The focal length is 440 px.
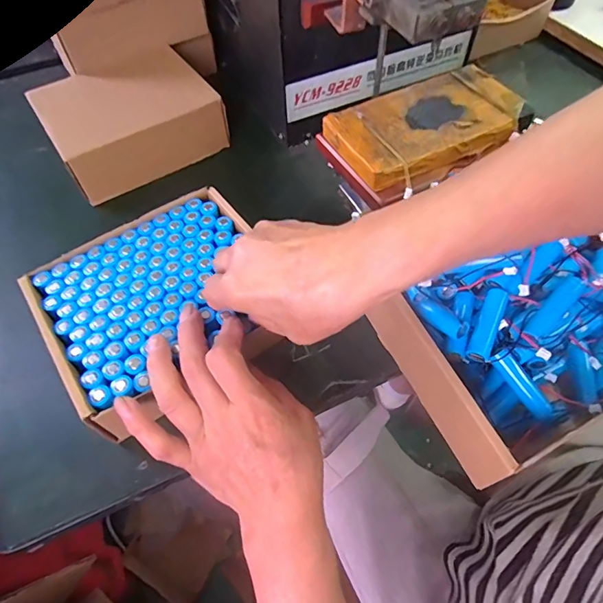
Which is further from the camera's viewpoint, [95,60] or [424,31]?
[95,60]

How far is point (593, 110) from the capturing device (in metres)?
0.186

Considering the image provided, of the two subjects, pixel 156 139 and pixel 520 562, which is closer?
pixel 520 562

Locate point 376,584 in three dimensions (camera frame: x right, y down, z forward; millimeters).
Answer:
(68, 259, 398)

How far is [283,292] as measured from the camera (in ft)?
0.732

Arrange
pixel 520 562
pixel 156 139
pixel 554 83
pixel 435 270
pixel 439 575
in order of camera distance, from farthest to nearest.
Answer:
1. pixel 554 83
2. pixel 156 139
3. pixel 439 575
4. pixel 520 562
5. pixel 435 270

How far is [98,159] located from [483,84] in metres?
0.353

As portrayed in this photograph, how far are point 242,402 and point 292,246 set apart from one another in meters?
0.099

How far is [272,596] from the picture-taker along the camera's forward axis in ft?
0.837

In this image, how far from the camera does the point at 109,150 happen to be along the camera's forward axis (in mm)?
418

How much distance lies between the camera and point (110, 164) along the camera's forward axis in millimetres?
425

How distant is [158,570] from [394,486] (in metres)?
0.731

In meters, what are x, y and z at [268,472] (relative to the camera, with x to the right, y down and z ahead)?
(-0.020, 0.102, 0.261)

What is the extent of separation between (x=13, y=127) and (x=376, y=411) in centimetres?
53.6

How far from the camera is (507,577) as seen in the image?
30.2cm

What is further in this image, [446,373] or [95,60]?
[95,60]

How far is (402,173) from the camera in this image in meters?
0.318

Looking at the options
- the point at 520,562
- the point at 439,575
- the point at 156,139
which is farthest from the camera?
the point at 156,139

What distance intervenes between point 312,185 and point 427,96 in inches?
5.25

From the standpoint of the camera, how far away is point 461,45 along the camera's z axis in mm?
478

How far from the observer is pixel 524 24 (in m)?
0.574

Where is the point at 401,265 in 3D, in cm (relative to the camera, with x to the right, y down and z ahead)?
(4.7, -1.7, 20.5)

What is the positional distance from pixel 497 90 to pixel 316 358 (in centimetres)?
26.6
